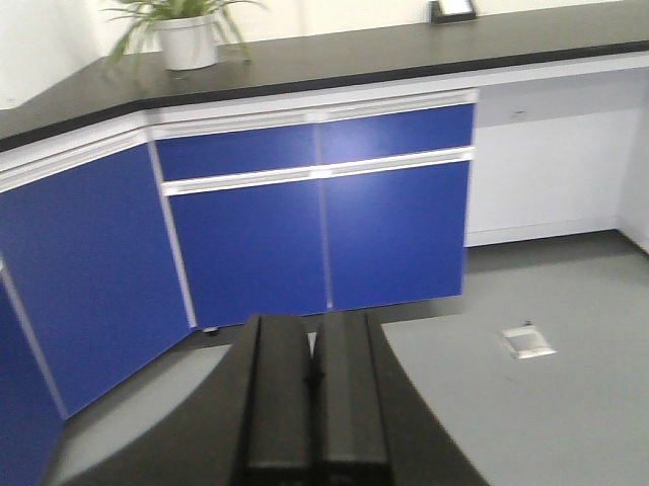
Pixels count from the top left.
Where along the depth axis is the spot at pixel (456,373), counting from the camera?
Approximately 1310 millimetres.

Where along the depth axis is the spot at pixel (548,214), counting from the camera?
Approximately 1786 millimetres.

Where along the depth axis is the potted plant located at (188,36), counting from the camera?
Approximately 1283 millimetres.

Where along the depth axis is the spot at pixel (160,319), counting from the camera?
Approximately 1332 millimetres.

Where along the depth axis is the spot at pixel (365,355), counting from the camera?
Approximately 98 millimetres.

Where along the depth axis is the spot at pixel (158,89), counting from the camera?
Approximately 1175 millimetres.

